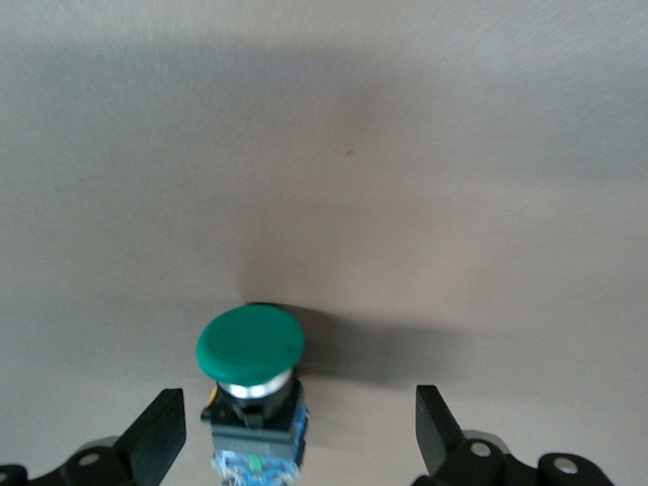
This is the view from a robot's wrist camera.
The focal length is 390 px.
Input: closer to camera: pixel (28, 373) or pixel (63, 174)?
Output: pixel (63, 174)
